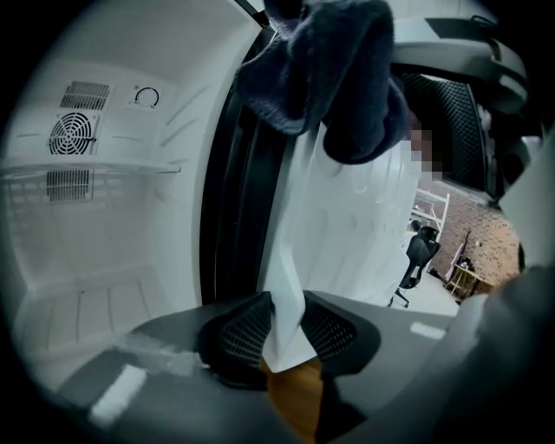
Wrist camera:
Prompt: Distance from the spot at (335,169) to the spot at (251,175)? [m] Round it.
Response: 0.08

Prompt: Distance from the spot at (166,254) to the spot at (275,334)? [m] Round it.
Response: 0.15

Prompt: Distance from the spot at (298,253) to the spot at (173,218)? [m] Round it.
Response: 0.14

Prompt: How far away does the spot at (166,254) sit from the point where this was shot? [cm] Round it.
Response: 13

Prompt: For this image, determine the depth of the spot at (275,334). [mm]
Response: 100

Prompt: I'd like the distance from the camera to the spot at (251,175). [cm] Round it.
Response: 9

